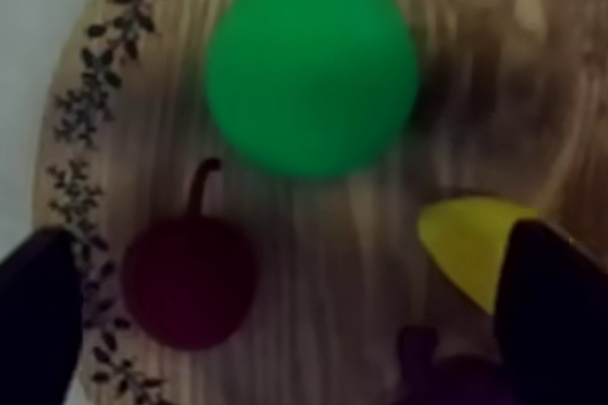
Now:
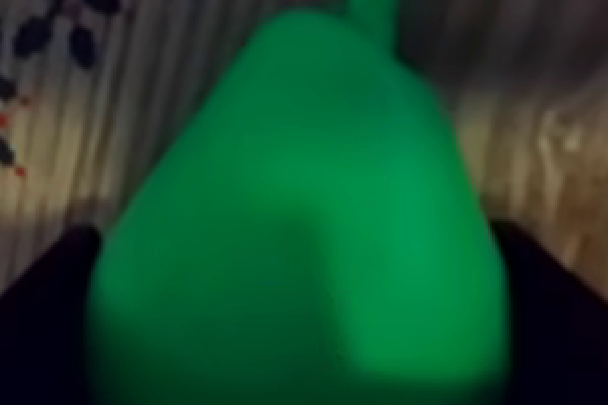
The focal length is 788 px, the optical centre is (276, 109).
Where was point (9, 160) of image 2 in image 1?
[152, 30]
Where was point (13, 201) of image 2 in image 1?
[153, 53]
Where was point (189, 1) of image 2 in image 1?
out of view
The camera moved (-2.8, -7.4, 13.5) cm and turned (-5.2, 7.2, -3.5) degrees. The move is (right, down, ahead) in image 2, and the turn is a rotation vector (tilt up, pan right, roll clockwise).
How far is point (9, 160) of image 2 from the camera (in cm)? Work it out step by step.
In image 1: (152, 30)
Lens distortion: too large to triangulate
Estimated depth ~ 15.9 cm
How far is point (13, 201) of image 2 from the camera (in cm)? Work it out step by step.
In image 1: (153, 53)
Lens distortion: too large to triangulate
Estimated depth ~ 16.1 cm
